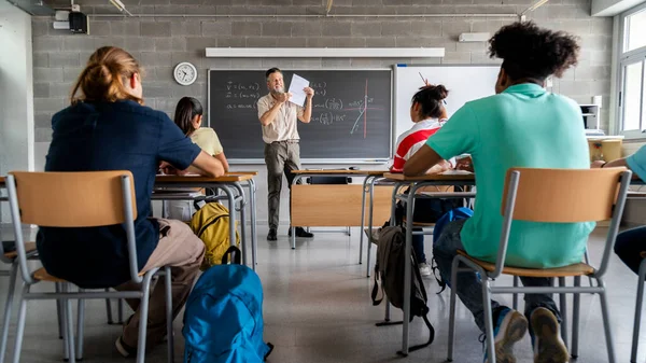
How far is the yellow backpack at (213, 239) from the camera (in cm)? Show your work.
Edge pixels: (202, 204), (221, 263)
Physical span ≈ 31.7 cm
Span in the image = √((221 - 202)² + (263 - 204)²) = 62 px
Focal length ≈ 460 px
Depth = focal length · physical span / span in the image = 460 · 31.7 / 62 = 235.2 cm
